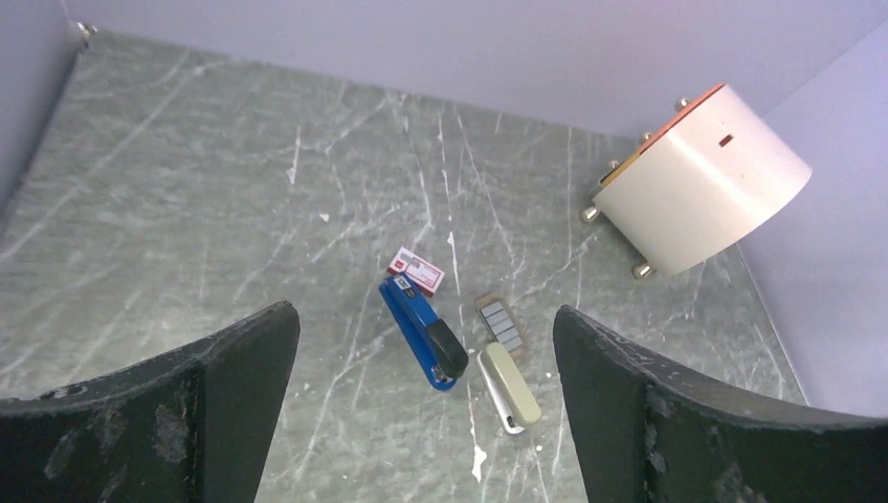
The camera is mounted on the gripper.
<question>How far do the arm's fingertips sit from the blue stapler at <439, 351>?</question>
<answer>37.1 cm</answer>
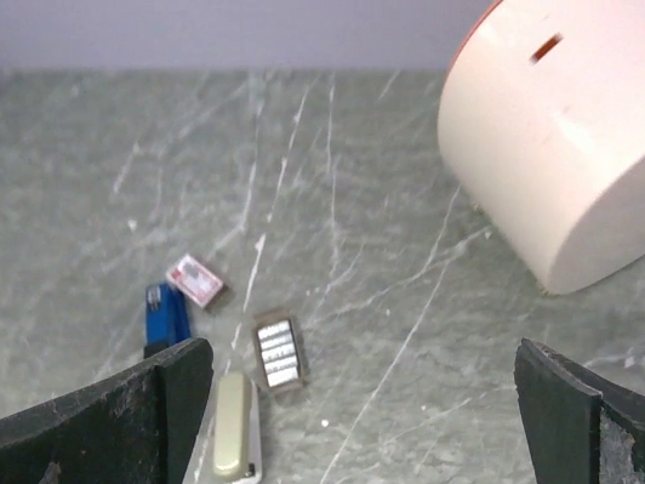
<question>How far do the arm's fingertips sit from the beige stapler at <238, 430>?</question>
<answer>36.9 cm</answer>
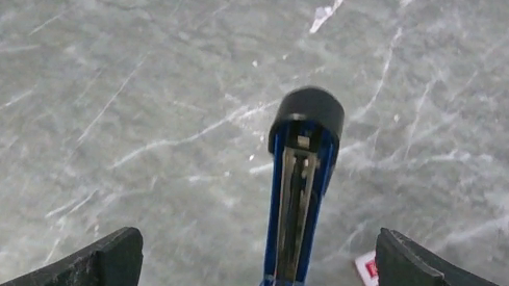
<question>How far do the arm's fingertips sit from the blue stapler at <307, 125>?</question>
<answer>4.8 cm</answer>
